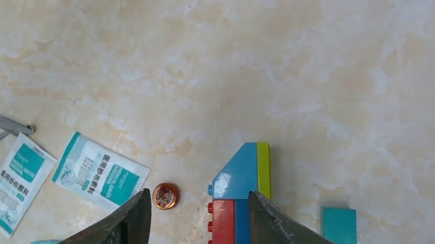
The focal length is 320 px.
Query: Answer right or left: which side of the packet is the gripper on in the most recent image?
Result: right
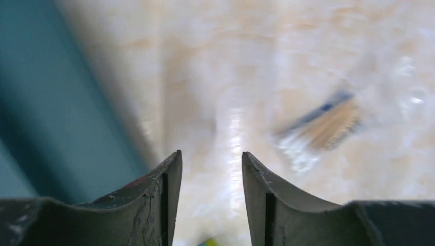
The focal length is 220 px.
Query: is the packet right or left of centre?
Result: right
